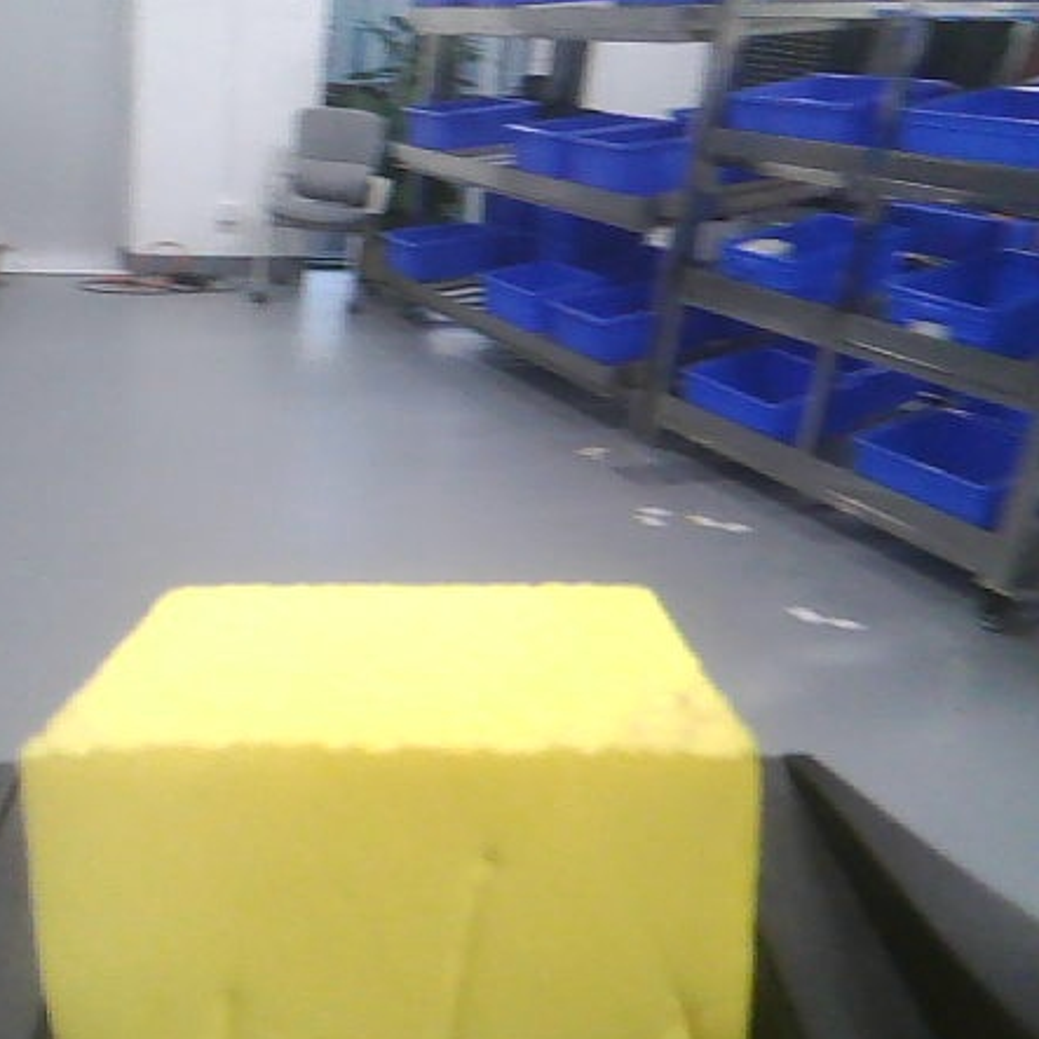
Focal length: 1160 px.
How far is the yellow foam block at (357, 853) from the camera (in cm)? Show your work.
Real size ≈ 5.0 cm
Edge pixels: (29, 853), (758, 853)
Size in pixels = 758 - 29 = 729 px
Depth = focal length * real size / size in pixels = 1160 * 5.0 / 729 = 8.0 cm
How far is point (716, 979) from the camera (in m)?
0.081
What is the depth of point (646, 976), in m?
0.079
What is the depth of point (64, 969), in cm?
8.1
